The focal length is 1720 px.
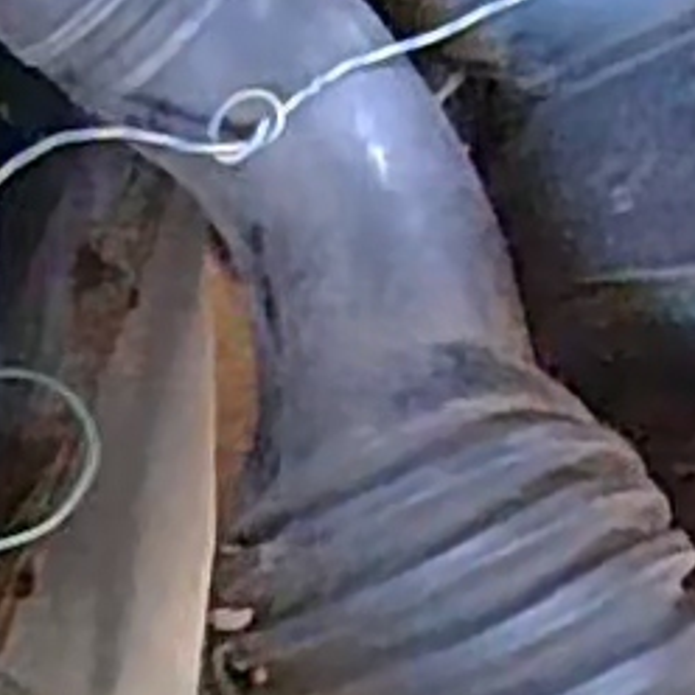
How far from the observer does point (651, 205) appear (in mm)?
503

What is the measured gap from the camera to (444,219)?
474mm

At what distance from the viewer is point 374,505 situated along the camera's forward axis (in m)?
0.43

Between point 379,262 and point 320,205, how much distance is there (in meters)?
0.02

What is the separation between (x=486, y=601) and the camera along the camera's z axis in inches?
16.51

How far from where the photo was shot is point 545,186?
1.775ft

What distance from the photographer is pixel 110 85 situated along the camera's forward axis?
459 mm

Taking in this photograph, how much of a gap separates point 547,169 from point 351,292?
118 mm

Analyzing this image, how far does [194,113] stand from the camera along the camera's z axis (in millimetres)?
456

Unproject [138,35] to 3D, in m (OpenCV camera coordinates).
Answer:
(-0.055, -0.082, 0.447)

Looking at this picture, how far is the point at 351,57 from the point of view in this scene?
18.75 inches

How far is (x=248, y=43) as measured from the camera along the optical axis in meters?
0.46

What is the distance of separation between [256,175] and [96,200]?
0.560 feet

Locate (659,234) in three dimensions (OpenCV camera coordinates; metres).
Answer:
(0.089, -0.033, 0.499)

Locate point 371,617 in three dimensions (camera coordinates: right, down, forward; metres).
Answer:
(0.005, 0.066, 0.431)

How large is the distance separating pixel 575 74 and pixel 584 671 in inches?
8.25

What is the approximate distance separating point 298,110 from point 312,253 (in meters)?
0.04
